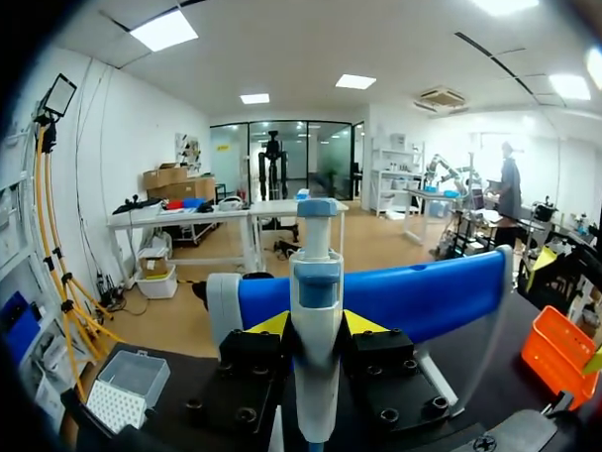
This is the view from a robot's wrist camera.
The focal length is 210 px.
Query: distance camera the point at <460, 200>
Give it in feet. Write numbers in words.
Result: Seven feet.
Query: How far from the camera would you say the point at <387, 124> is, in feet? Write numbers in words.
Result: Thirteen feet.
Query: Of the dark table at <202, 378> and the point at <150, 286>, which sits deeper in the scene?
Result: The point at <150, 286>.
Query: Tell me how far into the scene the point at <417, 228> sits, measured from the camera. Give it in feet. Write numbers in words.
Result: Eleven feet.
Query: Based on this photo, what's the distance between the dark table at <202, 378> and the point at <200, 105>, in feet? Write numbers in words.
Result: Seventeen feet.
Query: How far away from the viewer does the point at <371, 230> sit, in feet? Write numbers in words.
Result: Eleven feet.
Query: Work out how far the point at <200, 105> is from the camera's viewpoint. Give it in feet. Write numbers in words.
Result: Twelve feet.
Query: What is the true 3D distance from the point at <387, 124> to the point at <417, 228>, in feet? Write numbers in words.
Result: Eight feet.
